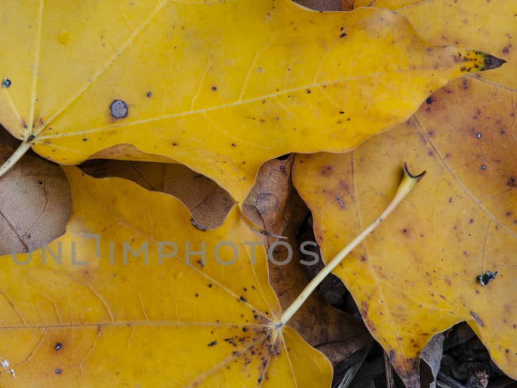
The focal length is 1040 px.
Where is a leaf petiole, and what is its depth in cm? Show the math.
Location: (353, 244)
Endpoints: (278, 326), (421, 172)
Size in pixels = √((421 - 278)² + (326 - 172)²) = 210 px
Physical size ≈ 4.3 cm
Depth = focal length × physical size / size in pixels = 1040 × 4.3 / 210 = 21.3 cm
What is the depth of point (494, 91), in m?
0.214
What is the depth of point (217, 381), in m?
0.204
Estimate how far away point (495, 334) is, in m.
0.215
